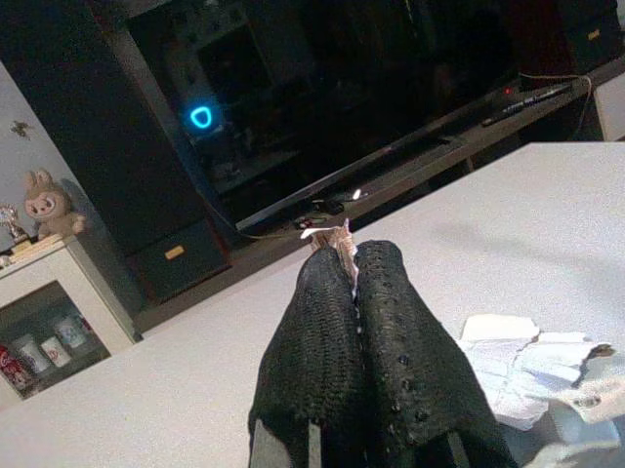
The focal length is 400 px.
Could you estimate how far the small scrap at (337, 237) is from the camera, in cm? Around 10 centimetres.
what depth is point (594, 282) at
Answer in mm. Around 272 millimetres.
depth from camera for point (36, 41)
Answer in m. Around 0.87 metres.
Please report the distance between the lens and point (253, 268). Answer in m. Around 1.05 metres.
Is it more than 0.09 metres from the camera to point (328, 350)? Nope.
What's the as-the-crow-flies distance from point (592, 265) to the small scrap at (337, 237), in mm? Around 273 millimetres.
